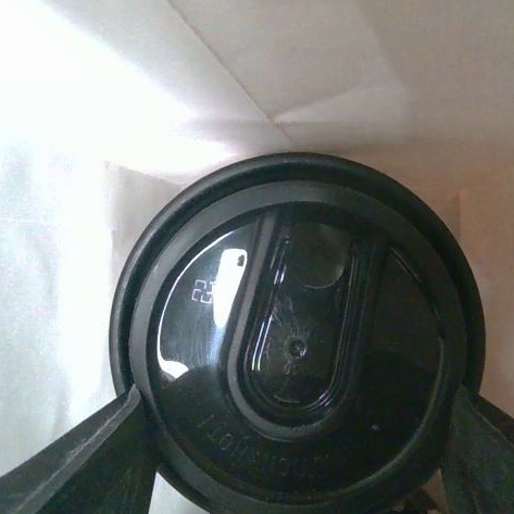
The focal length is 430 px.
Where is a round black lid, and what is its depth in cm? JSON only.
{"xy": [298, 315], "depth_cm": 10.1}
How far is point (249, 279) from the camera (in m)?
0.101
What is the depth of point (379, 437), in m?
0.098
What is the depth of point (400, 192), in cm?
10.6
